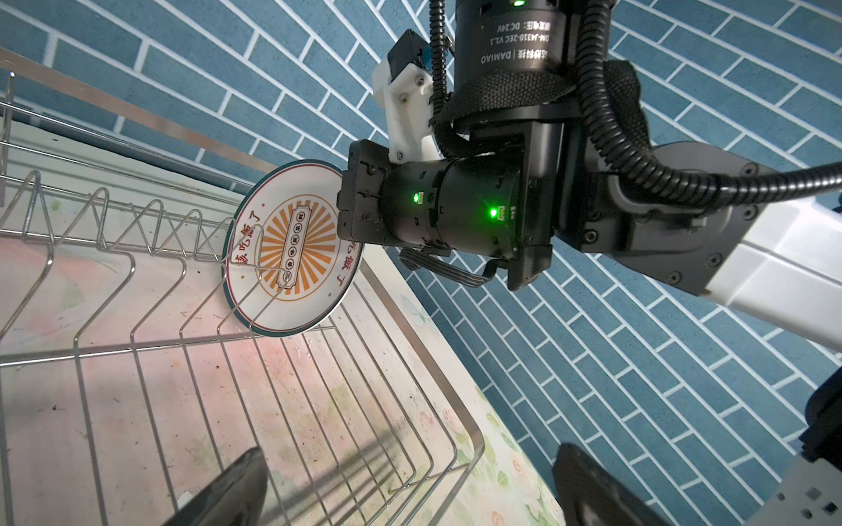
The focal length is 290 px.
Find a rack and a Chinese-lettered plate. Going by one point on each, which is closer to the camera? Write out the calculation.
Rack: pixel (144, 388), depth ≈ 23.2 cm
Chinese-lettered plate: pixel (290, 265), depth ≈ 31.9 cm
Depths: 23.2 < 31.9
Closer to the camera: rack
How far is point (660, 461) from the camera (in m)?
0.544
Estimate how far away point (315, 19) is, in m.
0.412
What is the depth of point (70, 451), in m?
0.185
